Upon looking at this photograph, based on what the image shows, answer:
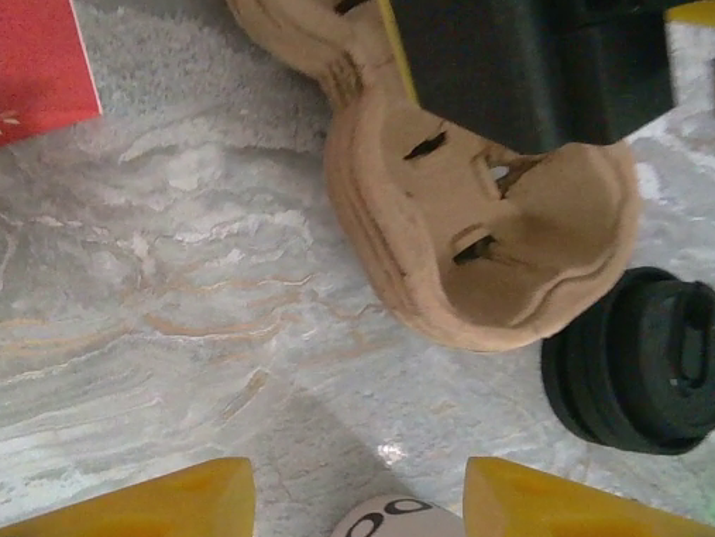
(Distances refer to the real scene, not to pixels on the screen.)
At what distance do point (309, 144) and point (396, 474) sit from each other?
15.0 centimetres

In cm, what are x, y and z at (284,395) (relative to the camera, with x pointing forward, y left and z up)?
(22.8, 3.0, -5.3)

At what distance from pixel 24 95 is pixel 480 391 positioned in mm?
216

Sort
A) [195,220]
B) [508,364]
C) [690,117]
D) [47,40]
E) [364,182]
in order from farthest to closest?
[690,117] > [508,364] > [195,220] > [364,182] > [47,40]

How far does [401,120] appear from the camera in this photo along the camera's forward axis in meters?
0.189

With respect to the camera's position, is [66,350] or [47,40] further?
[66,350]

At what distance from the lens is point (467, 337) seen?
0.588 feet

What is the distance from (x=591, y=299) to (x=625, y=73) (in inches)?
4.65

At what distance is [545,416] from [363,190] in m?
0.171

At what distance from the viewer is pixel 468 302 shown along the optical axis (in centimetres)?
20.1

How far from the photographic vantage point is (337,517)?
234 mm

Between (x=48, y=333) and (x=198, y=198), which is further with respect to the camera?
(x=198, y=198)

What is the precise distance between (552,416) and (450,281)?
109 millimetres

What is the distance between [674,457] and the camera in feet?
1.007

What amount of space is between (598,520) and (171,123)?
20.1 centimetres

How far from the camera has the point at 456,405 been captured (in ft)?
0.843

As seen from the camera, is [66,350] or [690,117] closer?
[66,350]

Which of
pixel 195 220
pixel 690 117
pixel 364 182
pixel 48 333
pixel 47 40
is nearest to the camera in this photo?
pixel 47 40

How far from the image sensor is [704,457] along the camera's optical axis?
0.315m

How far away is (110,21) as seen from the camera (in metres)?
0.210

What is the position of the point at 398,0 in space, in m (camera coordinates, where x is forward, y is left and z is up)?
(0.116, -0.009, 0.056)

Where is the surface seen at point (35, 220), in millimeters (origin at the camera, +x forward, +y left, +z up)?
(197, 116, 17)

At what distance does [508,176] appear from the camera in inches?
9.24
